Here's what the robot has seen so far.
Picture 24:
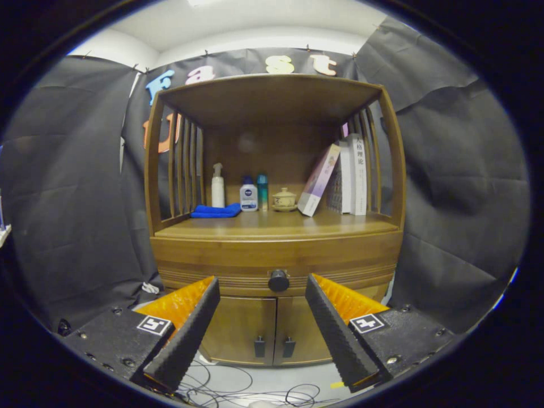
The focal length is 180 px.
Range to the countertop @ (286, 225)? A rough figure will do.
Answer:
around 41 cm
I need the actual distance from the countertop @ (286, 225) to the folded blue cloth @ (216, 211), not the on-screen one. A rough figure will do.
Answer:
around 23 cm
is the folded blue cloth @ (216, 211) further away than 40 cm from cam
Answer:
yes
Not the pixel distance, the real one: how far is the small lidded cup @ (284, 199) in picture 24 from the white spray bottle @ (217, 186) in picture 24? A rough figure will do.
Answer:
around 24 cm
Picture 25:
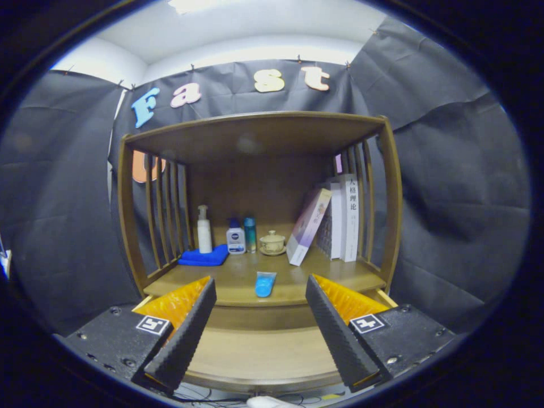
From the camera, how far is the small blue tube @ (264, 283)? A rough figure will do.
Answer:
around 32 cm
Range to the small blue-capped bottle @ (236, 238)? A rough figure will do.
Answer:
around 58 cm
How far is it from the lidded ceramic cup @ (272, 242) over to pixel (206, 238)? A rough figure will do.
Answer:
around 22 cm
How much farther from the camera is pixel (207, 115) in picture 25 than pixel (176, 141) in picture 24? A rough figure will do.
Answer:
48 cm
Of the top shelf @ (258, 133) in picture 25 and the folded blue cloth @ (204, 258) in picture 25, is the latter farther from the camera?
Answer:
yes
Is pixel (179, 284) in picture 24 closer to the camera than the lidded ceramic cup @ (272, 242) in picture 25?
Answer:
yes
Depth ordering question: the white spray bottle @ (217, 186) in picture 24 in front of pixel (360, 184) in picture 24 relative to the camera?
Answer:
no
